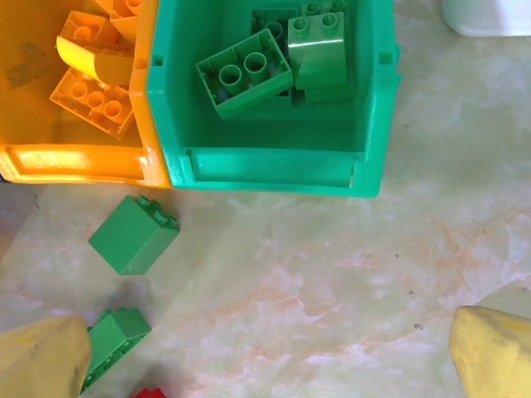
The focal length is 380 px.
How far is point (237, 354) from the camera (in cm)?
23.6
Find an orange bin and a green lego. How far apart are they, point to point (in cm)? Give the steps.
Orange bin: at (10, 66), depth: about 24.6 cm
Green lego: at (137, 233), depth: about 23.1 cm
Offset across the image: about 13.8 cm
Depth offset = 24.6 - 23.1 = 1.5 cm
Total distance = sqrt(offset across the image^2 + depth offset^2) = sqrt(13.8^2 + 1.5^2) = 13.9 cm
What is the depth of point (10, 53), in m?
0.246
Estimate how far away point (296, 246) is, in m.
0.243
